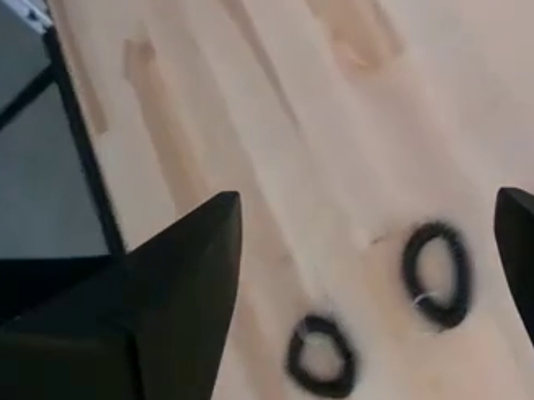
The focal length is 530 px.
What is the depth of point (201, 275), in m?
0.080
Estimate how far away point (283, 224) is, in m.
0.355
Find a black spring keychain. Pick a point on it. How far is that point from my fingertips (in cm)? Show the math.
Where the fingertips would meet: at (381, 218), depth: about 10.9 cm
Black spring keychain: at (446, 315), depth: about 29.4 cm
Ahead = object depth - fingertip depth = 29.4 - 10.9 = 18.5 cm
Right of the fingertips: about 5.4 cm
Down from the fingertips: about 8.6 cm
Distance = sqrt(ahead^2 + right^2 + down^2) = sqrt(18.5^2 + 5.4^2 + 8.6^2) = 21.1 cm
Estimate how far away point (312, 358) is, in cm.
33.7
